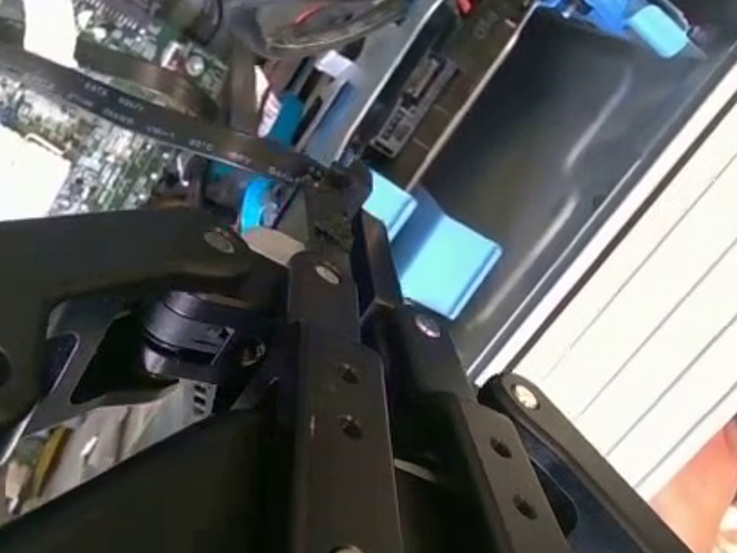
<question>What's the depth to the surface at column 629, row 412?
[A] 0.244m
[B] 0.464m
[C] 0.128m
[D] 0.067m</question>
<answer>B</answer>
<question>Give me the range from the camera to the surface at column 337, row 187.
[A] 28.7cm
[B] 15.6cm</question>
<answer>B</answer>
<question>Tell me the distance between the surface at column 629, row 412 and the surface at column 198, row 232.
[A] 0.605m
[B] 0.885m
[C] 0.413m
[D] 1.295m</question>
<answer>C</answer>
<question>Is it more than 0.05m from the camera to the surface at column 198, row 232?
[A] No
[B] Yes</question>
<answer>B</answer>
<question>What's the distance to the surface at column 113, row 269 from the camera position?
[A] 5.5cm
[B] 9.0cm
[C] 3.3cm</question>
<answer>B</answer>
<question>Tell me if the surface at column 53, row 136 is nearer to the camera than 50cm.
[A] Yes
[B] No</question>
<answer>A</answer>
